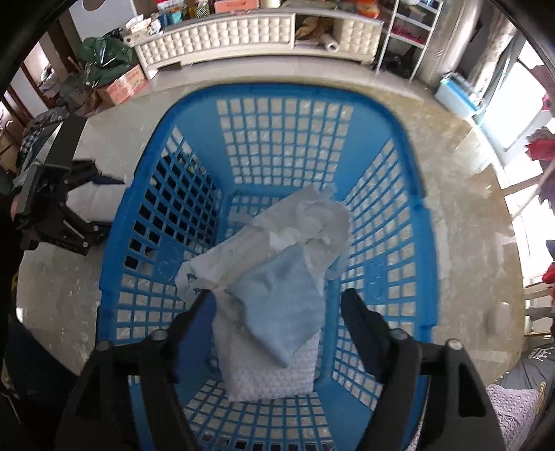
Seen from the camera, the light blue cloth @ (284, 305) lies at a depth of 16.3 cm.
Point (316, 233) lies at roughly 20.0 cm from the camera.
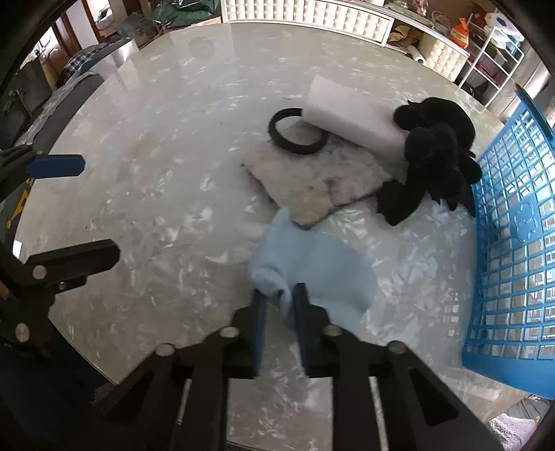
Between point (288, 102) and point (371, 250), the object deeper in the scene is point (288, 102).
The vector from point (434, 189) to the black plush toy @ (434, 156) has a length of 2.1 cm.
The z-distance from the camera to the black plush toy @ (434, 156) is 9.2 cm.
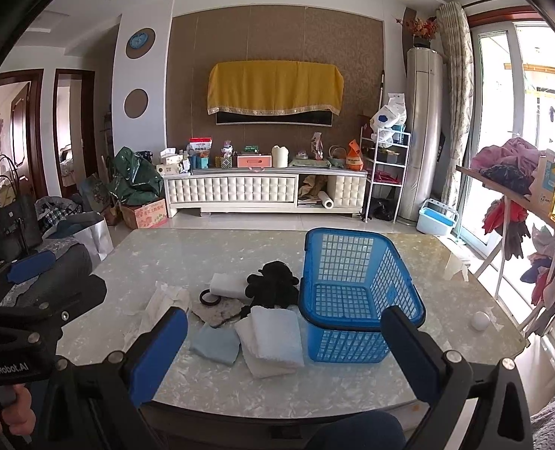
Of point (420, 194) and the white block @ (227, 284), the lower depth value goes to the white block @ (227, 284).
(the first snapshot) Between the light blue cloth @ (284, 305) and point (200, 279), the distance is 7.2 cm.
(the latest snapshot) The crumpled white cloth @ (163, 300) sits 41.6 cm from the camera.
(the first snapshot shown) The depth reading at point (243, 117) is 16.3 cm.
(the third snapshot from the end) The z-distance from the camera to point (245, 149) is 19.8 cm.
